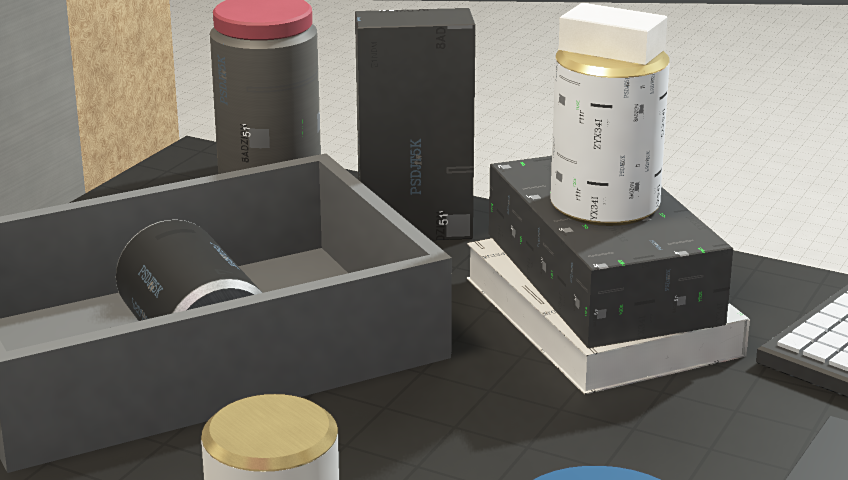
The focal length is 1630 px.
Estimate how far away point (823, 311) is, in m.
1.12
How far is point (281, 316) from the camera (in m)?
1.02
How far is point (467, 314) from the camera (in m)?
1.15
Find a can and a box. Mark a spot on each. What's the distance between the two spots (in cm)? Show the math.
Can: pixel (608, 138), depth ≈ 105.0 cm
Box: pixel (418, 115), depth ≈ 121.6 cm
Gap in the image plane ≈ 12.6 cm
Depth gap = 121.6 − 105.0 = 16.6 cm
Total distance = √(gap in the image plane² + depth gap²) = √(12.6² + 16.6²) = 20.8 cm
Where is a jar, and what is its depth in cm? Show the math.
Location: (264, 82)
Edges: (213, 87), (318, 81)
Apparent size = √((318 − 213)² + (87 − 81)²) = 105 px
Physical size ≈ 8.4 cm
Depth = focal length × physical size ÷ apparent size = 1630 × 8.4 ÷ 105 = 130.4 cm
